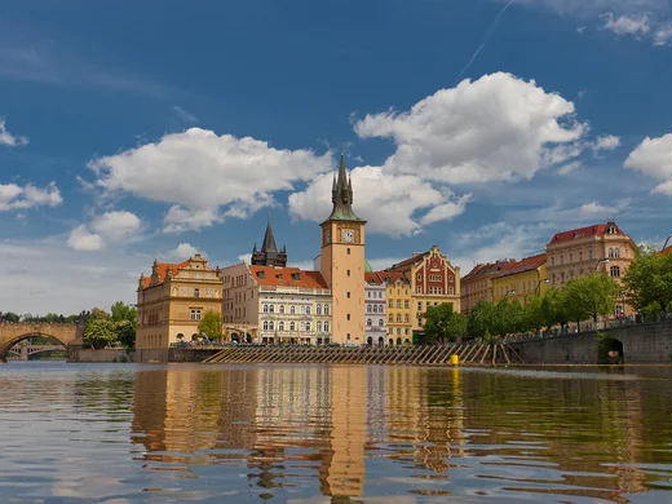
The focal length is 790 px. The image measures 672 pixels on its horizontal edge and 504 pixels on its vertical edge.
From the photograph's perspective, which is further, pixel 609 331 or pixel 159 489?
pixel 609 331

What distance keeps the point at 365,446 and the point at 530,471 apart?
3.03 metres

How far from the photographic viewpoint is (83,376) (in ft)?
164

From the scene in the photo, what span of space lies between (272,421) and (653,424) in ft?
23.3

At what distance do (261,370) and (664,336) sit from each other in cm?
3358

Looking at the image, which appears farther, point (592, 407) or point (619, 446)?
point (592, 407)

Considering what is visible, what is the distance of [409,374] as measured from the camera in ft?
176

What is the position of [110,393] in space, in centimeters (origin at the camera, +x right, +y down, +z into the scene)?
(-783, 491, 2739)

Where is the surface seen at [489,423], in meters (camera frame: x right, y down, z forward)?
(2.94, 3.28, 15.05)

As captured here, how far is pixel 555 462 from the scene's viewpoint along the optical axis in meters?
9.70

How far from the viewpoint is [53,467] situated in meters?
9.71

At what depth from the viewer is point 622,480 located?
328 inches

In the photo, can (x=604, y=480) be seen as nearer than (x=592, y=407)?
Yes

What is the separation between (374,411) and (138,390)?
13796 mm

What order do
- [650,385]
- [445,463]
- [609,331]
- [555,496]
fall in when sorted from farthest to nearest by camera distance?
[609,331]
[650,385]
[445,463]
[555,496]

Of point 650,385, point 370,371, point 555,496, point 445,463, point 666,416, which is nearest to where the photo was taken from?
point 555,496

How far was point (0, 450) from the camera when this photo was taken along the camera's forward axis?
1135 cm

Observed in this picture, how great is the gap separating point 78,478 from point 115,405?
12821 mm

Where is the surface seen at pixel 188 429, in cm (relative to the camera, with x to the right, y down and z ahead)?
(-260, 313, 1387)

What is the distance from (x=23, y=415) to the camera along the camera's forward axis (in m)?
17.7

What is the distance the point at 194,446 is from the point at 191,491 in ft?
12.0

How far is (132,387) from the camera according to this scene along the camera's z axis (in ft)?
108

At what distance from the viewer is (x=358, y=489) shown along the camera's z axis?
26.4ft
